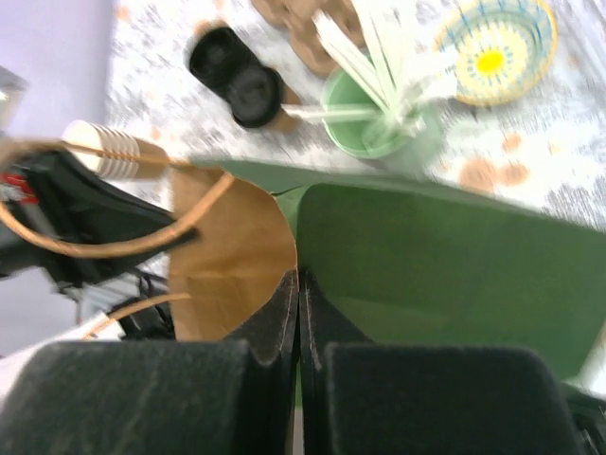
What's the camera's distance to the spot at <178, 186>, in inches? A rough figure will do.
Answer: 12
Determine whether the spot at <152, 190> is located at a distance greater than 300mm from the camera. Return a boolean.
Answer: True
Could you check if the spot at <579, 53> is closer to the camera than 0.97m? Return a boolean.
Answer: True
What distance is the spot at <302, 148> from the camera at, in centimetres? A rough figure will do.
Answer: 58
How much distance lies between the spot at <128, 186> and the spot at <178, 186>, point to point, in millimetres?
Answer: 528
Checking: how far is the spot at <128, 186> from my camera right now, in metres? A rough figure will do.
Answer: 0.76
